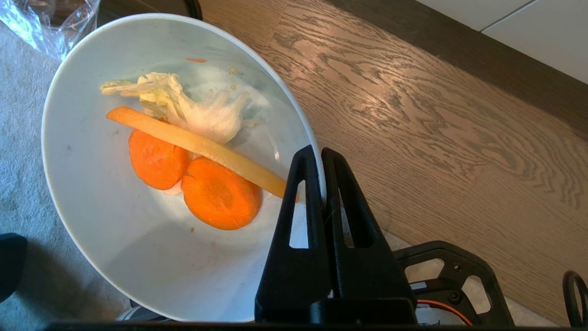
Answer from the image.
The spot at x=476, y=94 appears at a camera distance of 0.712m.
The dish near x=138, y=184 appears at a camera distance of 0.160m.
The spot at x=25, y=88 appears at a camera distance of 0.864m.
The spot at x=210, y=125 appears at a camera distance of 0.143m.
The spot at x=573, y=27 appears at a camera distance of 0.423m.
